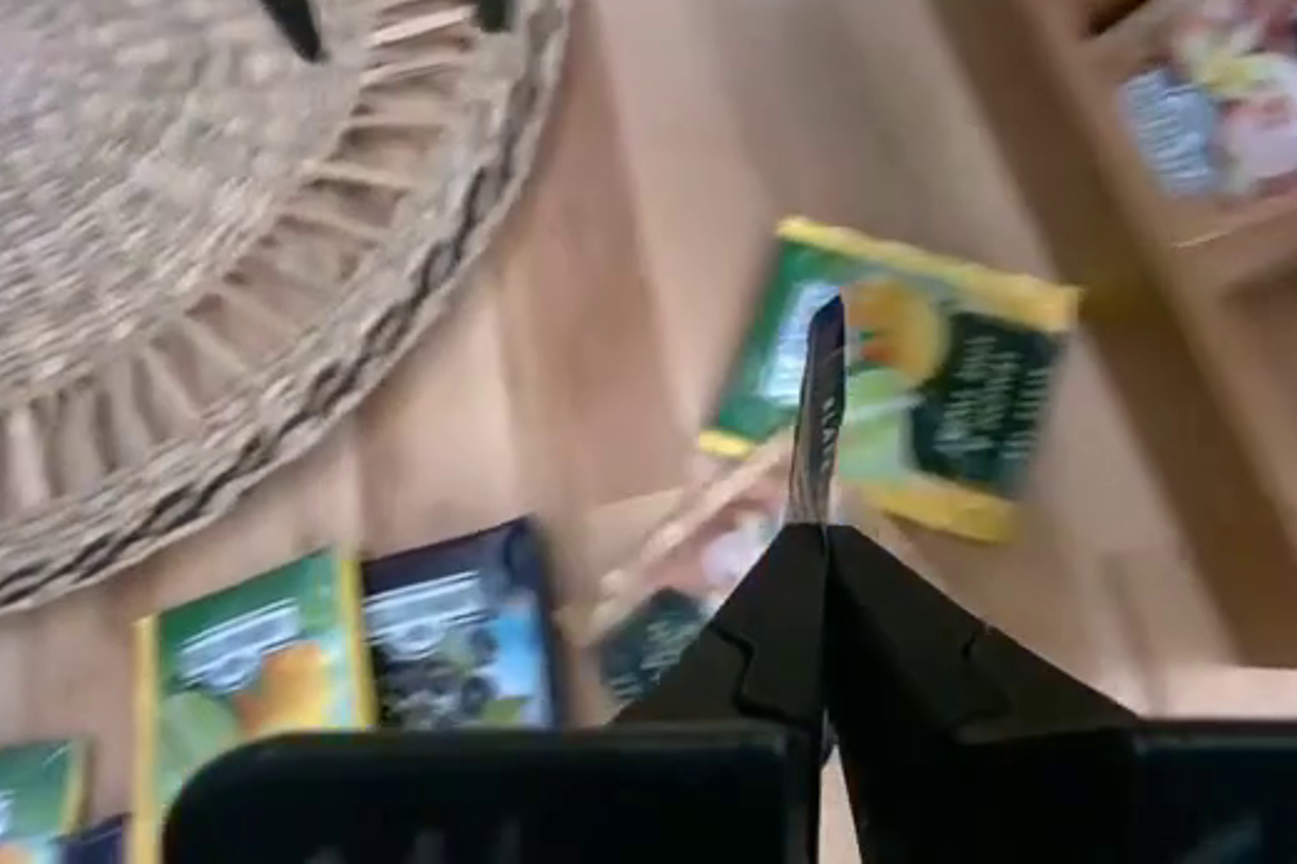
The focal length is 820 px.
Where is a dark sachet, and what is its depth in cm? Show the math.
Location: (459, 591)
Edge pixels: (368, 636), (549, 622)
Span in pixels = sqrt((549 - 368)^2 + (636 - 622)^2) = 182 px
Actual span ≈ 4.5 cm
Distance = focal length * actual span / span in pixels = 820 * 4.5 / 182 = 20.3 cm
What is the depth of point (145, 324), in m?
0.22
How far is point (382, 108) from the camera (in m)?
0.23
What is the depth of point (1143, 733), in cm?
3.6
